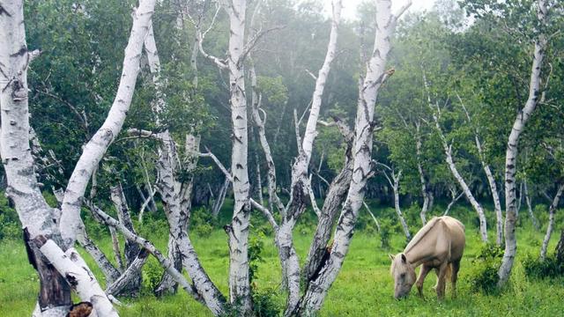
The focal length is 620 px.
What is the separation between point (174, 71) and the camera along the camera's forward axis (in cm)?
1166

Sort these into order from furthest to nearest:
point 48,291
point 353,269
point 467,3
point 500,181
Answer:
point 500,181, point 353,269, point 467,3, point 48,291

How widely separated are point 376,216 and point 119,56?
105 ft

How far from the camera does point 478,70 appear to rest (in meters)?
14.9

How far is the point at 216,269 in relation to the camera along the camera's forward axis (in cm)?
2023

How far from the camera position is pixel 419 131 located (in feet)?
87.8

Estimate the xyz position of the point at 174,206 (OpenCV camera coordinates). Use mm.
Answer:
(-1836, 824, 10664)

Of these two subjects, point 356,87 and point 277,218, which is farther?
point 356,87

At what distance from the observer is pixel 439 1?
6475 centimetres

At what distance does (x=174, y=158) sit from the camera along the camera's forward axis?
12633mm

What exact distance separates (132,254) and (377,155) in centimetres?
3147

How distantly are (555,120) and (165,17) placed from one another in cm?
996

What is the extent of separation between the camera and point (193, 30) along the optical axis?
2466 cm

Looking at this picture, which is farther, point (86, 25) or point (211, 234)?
point (211, 234)

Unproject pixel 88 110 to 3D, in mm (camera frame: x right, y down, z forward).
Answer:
(-3369, -836, 10828)

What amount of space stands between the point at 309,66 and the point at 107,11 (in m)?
31.6

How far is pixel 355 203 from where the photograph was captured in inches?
375

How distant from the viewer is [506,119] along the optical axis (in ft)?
52.1

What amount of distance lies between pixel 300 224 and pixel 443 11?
39.2 metres

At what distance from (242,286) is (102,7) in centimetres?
596

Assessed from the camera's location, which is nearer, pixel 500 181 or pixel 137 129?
pixel 137 129

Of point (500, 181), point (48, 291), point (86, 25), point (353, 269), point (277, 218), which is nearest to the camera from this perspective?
point (48, 291)

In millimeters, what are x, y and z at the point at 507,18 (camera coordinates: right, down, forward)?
(5106, -3188, 14102)
